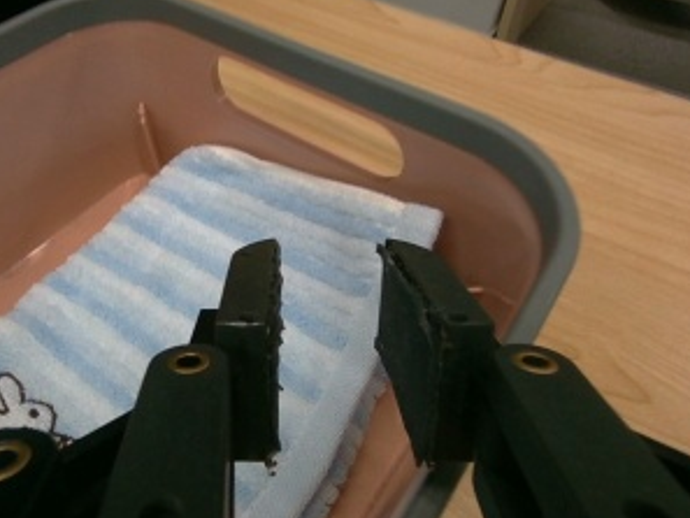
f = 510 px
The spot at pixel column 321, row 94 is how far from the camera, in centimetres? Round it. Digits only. 16
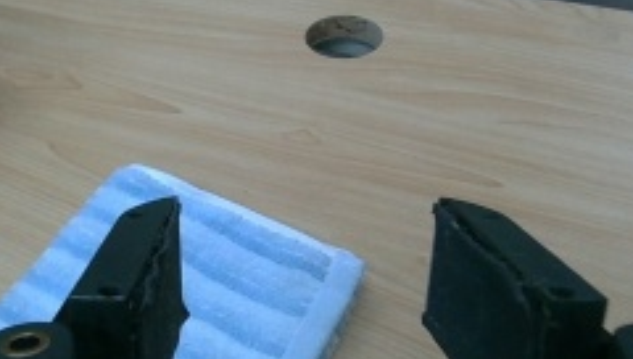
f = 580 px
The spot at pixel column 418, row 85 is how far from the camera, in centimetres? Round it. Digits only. 34
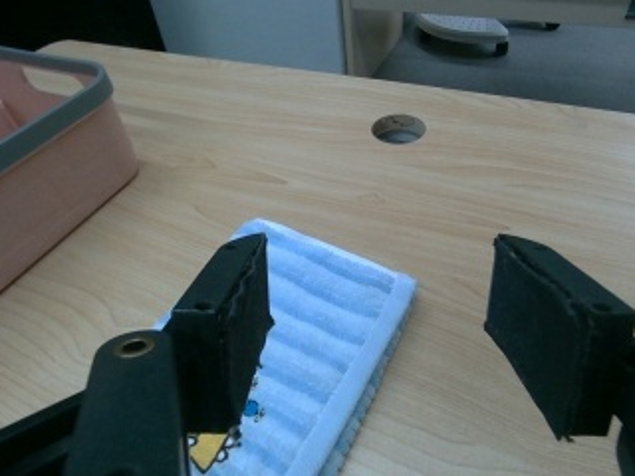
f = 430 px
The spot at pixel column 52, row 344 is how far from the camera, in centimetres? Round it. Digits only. 27
